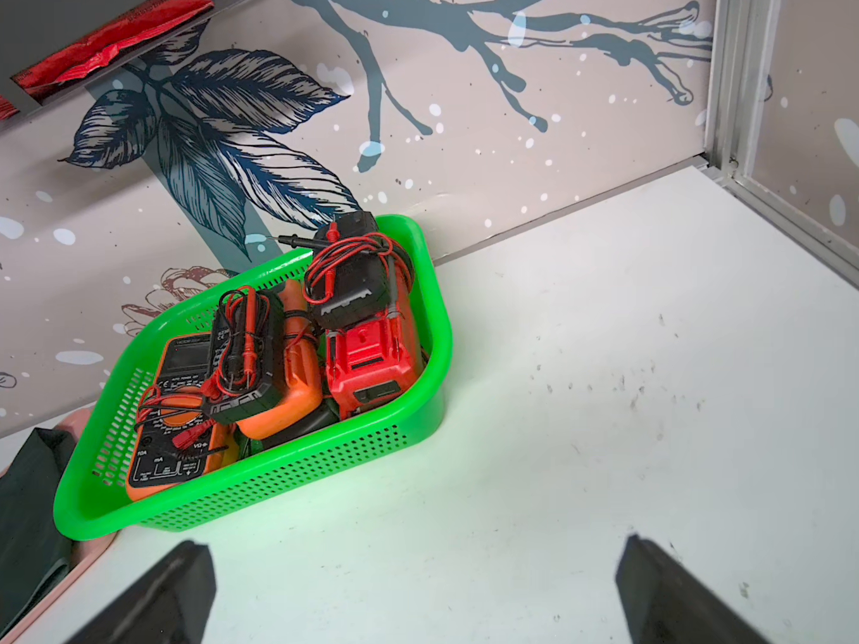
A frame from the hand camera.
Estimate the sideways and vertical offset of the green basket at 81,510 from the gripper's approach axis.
Left by 28.3 centimetres and down by 21.0 centimetres.
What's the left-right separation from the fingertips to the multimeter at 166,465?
Left by 21.7 centimetres.
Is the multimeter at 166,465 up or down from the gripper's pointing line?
Down.
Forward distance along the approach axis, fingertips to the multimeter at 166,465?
21.6 centimetres.
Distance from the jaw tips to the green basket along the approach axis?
19.1 centimetres.
